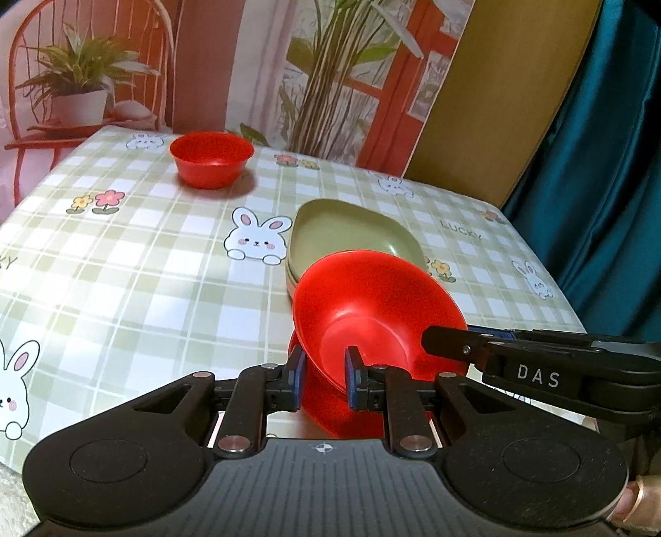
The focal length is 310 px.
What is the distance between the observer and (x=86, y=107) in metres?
0.397

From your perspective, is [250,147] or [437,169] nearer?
[250,147]

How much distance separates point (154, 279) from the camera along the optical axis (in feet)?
0.807

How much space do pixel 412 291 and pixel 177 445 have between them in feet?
0.621

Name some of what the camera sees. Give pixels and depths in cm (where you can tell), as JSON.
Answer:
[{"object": "teal curtain", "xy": [598, 165]}, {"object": "small red bowl", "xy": [210, 159]}, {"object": "printed backdrop", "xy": [288, 62], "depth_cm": 43.1}]

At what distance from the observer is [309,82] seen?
0.463 meters

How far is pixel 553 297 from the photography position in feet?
1.395

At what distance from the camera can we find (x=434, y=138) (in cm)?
55.1

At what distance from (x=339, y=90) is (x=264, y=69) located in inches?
5.40

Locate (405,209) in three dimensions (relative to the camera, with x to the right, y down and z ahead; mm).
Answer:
(127, -101, 466)

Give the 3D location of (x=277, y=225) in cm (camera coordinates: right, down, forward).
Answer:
(-5.4, -5.6, 34.7)

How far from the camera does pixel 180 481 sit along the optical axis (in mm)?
43

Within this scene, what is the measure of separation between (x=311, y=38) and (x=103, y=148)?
0.383 m

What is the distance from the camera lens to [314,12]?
14.25 inches

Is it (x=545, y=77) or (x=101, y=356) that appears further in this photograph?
(x=545, y=77)

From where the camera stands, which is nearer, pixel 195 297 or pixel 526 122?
pixel 195 297

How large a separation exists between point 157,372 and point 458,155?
64.4 centimetres

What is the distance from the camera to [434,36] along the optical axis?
0.394 metres
